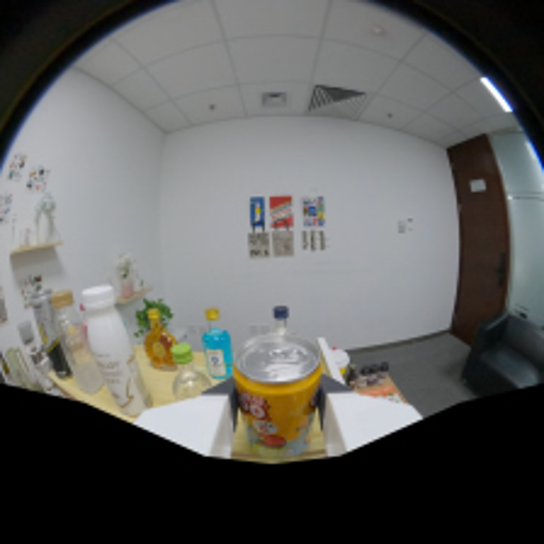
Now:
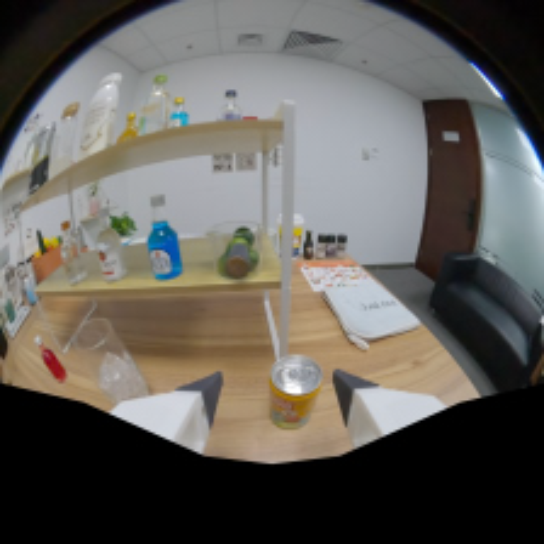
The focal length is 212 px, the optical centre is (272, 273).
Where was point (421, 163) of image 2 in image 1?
[453, 224]
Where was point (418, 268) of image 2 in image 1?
[454, 333]
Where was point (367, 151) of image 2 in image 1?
[403, 224]
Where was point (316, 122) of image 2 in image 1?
[351, 198]
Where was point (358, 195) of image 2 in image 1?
[395, 272]
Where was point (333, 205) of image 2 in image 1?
[371, 286]
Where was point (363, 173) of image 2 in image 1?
[399, 248]
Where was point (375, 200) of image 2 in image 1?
[411, 274]
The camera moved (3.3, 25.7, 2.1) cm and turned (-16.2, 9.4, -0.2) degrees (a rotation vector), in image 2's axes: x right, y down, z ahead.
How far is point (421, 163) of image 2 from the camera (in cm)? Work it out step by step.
Match in image 1: (453, 224)
Lens distortion: too large to triangulate
Depth by eye ≈ 190.8 cm
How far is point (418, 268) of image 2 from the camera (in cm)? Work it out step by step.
Match in image 1: (454, 333)
Lens distortion: too large to triangulate
Depth by eye ≈ 243.4 cm
